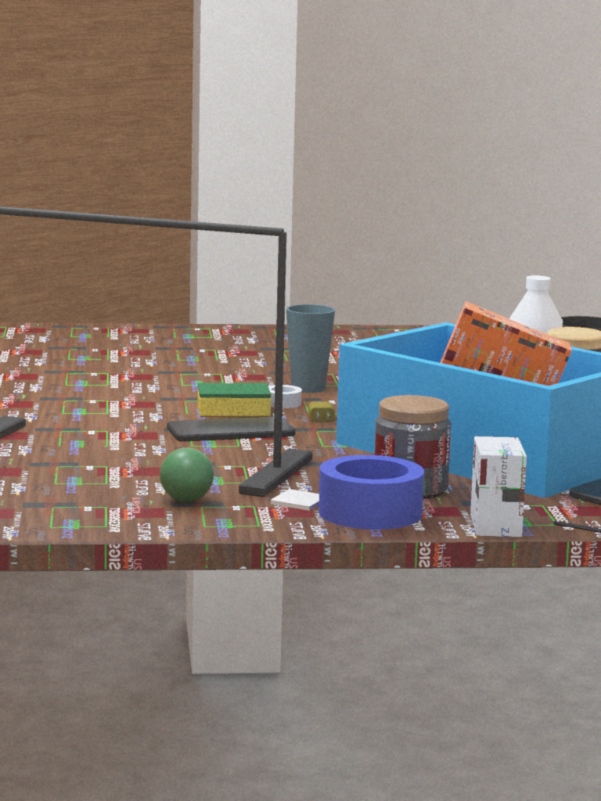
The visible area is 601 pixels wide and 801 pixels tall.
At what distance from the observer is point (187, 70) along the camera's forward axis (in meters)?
5.760

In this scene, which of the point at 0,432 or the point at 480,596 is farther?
the point at 480,596

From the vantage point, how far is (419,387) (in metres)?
2.079

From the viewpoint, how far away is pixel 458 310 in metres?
5.363

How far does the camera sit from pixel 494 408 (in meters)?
2.012

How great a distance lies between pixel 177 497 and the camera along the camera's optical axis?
1920mm

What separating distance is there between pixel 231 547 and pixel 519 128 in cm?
349.9

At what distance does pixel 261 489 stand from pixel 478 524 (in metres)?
0.248

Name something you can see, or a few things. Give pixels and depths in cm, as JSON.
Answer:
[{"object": "jar", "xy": [417, 436], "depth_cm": 194.4}, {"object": "ball", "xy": [186, 475], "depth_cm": 190.5}]

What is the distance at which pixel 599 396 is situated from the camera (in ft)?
6.657

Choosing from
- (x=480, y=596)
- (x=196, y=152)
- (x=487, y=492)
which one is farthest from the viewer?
(x=480, y=596)

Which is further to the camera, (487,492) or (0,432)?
(0,432)

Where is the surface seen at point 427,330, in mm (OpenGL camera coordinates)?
(155, 86, -2252)

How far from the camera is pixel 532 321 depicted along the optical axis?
2289 mm

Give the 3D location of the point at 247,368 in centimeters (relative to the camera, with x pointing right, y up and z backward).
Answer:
(-7.3, 4.5, -256.0)

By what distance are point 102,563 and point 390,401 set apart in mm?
374

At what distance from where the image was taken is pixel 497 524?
72.64 inches

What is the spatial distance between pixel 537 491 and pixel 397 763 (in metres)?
1.383
